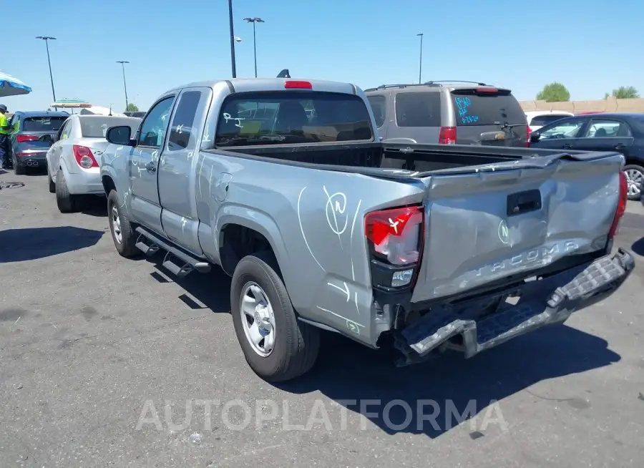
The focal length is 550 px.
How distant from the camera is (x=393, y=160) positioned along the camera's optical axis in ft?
17.0

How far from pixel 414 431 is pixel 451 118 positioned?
602 centimetres

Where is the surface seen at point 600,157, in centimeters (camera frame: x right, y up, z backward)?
(169, 46, -334)

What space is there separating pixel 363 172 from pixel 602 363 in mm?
2494

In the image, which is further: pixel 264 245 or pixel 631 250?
pixel 631 250

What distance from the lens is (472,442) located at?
9.96 ft

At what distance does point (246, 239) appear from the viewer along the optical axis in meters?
4.01

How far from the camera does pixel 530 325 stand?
3.15 metres

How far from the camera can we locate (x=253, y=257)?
11.7 ft

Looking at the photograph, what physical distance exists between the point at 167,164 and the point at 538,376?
3389 millimetres

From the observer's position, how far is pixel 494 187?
2854 mm

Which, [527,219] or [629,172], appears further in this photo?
[629,172]

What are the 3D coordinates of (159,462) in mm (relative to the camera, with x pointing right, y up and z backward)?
(-852, -1202, -2900)

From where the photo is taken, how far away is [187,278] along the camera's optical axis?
600cm

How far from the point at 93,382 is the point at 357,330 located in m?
2.02

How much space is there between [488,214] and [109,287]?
4.25 meters

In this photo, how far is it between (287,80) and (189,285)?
2.34 meters

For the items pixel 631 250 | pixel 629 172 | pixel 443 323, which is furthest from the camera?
pixel 629 172

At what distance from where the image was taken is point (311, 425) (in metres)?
3.23

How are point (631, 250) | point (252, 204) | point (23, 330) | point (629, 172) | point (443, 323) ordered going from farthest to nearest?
point (629, 172) → point (631, 250) → point (23, 330) → point (252, 204) → point (443, 323)

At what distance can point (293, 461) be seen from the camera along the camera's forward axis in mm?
2912

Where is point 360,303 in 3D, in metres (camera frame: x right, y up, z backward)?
(0.19, -0.35, -2.76)

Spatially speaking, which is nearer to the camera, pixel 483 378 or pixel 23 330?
pixel 483 378
